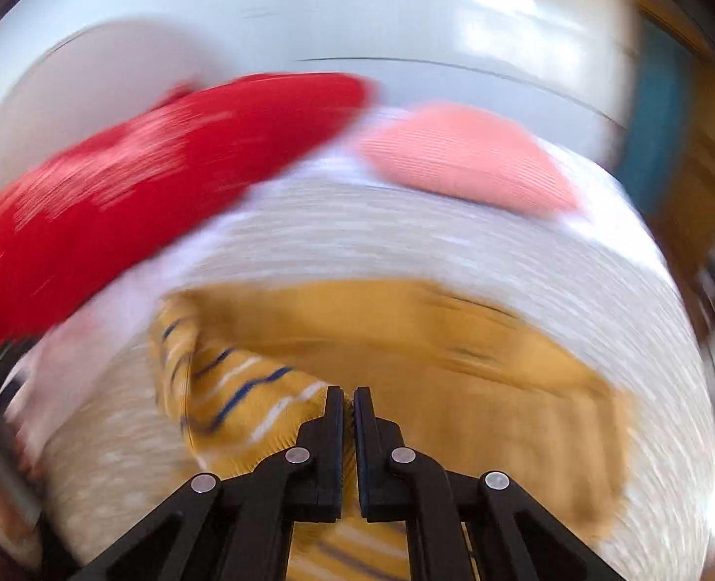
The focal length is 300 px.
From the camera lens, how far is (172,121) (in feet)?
1.182

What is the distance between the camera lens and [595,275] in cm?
37.3

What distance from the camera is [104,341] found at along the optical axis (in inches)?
11.51

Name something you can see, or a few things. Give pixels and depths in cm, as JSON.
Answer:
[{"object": "beige dotted cloth", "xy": [450, 232], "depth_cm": 43.2}]

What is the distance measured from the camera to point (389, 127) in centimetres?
46.0

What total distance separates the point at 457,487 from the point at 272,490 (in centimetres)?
4.8

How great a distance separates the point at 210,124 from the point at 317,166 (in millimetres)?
268

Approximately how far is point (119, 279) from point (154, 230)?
0.105 metres

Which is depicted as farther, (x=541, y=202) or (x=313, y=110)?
(x=313, y=110)

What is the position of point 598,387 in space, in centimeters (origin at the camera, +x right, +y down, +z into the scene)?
(26.2, 9.8, 23.8)

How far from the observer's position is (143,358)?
27.5 cm

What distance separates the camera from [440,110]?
18.58 inches

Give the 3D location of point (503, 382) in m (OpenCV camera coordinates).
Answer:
(0.136, 0.083, 0.248)

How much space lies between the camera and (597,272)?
1.239ft

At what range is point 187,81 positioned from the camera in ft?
3.159

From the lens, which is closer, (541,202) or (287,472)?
(287,472)

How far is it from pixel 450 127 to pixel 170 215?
46.5 cm

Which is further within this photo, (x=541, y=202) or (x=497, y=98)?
(x=497, y=98)
